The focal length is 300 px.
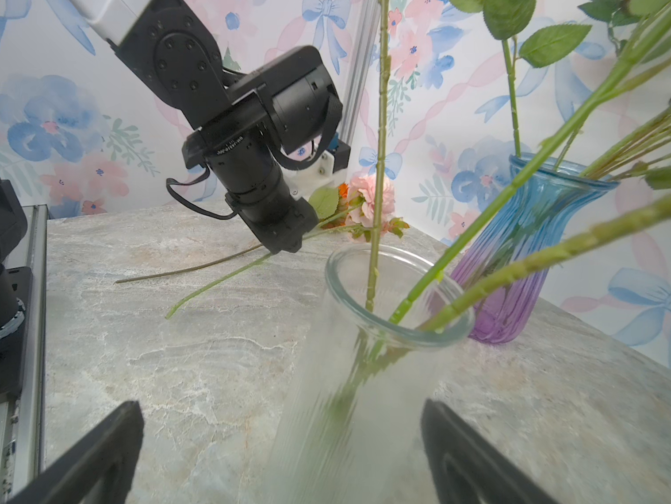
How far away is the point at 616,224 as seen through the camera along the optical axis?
0.274ft

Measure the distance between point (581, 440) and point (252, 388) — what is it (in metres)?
0.346

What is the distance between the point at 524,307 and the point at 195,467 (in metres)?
0.412

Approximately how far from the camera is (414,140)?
75.4 centimetres

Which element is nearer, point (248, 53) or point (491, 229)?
point (491, 229)

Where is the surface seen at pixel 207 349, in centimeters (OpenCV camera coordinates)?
(-14.7, 10.4, 32.1)

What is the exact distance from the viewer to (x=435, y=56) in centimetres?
68.6

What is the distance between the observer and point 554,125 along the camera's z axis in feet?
1.895

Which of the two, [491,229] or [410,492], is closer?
[410,492]

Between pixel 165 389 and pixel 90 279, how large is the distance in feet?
0.690

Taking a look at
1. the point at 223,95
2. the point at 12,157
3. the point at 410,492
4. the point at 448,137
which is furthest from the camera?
the point at 448,137

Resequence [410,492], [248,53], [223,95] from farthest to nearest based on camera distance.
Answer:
[248,53], [410,492], [223,95]

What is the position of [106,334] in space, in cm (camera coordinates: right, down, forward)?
(-26.1, 8.8, 30.0)

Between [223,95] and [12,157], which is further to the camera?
[12,157]

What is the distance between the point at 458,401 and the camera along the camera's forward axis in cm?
36.1

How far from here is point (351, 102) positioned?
0.834m

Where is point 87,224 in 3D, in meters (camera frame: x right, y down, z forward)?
(-0.440, -0.046, 0.458)

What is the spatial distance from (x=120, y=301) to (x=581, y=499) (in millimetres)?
510

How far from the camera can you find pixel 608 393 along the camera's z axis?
0.438 m

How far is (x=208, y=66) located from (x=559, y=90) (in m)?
0.598

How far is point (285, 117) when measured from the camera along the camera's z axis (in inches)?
9.40

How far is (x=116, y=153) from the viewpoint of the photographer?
0.515 m

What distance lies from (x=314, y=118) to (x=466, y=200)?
1.739 feet
